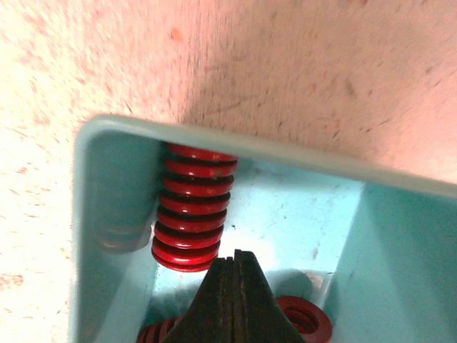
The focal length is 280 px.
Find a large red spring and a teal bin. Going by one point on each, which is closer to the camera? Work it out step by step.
Large red spring: pixel (194, 199), depth ≈ 10.1 cm
Teal bin: pixel (351, 236), depth ≈ 13.6 cm
Compare the depths: 10.1 < 13.6
Closer: large red spring
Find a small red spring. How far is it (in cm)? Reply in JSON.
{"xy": [313, 324], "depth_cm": 13.4}
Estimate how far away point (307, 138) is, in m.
0.127
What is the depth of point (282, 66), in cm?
12.0
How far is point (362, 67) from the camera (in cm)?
11.9
